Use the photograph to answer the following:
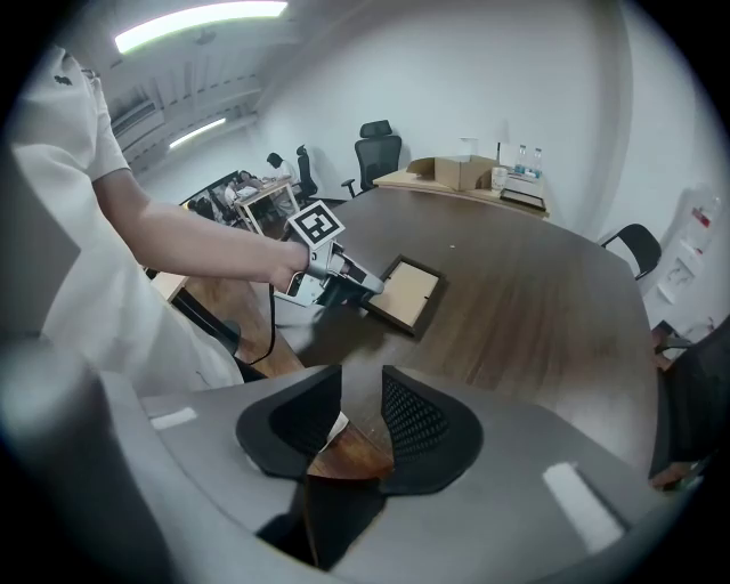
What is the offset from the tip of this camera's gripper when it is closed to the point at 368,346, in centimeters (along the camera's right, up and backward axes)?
(1.1, -3.7, -15.5)

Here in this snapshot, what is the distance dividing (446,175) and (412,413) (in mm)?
879

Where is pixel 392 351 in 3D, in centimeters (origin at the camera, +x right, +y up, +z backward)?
(4.0, -9.5, -24.9)

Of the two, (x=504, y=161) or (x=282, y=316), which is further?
(x=504, y=161)

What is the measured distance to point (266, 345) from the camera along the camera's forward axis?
0.992m

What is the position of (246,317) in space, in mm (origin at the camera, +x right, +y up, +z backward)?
(-942, -230, -1199)

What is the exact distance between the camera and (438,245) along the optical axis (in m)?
0.403

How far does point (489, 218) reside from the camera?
45.7 cm

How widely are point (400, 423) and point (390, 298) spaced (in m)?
0.239

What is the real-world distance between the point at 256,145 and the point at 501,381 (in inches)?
181.82

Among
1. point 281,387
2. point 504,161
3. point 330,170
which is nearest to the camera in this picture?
point 281,387

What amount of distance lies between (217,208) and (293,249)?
403.9 centimetres

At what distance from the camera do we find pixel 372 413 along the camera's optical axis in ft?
0.639

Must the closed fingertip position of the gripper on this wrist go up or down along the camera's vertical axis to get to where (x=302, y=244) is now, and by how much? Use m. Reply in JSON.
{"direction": "up", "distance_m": 0.120}

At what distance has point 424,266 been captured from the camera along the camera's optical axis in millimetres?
346

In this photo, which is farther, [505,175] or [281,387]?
[505,175]

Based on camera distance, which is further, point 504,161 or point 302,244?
point 504,161

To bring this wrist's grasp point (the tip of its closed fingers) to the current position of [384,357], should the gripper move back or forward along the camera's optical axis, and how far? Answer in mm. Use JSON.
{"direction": "forward", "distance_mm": 138}

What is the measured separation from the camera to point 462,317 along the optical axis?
26.3cm

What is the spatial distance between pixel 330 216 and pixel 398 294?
0.182 metres

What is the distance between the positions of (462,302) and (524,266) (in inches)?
7.87

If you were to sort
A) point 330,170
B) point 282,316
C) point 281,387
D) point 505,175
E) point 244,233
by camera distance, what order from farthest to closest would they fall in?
point 330,170, point 505,175, point 282,316, point 244,233, point 281,387

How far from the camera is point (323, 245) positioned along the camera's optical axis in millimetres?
247

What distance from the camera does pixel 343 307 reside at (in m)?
0.322

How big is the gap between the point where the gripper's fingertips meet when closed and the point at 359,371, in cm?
14.6

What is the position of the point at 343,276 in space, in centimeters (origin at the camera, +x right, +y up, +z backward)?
(-3.5, 1.9, -27.2)

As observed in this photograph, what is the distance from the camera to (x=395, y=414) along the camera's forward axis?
3.61 inches
